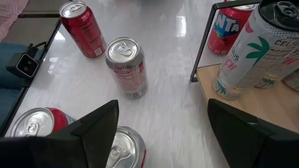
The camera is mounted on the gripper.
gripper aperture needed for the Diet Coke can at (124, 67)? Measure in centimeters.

5.3 centimeters.

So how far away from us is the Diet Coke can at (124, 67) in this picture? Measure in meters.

0.231 meters.

